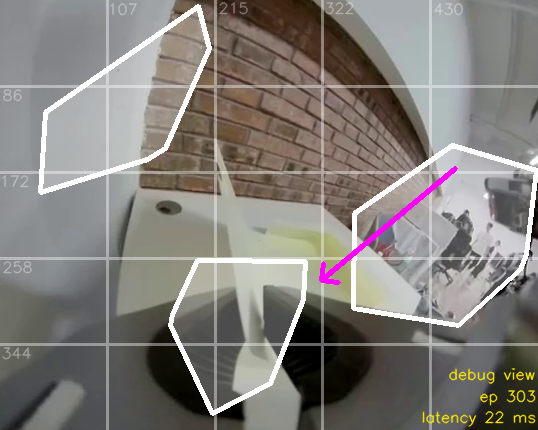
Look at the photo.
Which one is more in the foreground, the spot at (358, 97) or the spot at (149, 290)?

The spot at (149, 290)

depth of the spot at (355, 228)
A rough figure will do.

132 cm

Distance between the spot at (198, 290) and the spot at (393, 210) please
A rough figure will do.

203 cm

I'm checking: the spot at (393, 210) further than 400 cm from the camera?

No

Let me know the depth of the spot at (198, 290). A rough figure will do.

26 cm

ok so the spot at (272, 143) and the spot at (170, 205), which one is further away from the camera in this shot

The spot at (272, 143)

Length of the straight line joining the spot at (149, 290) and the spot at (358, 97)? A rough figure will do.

92 cm

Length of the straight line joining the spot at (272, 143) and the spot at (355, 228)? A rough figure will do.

109 cm

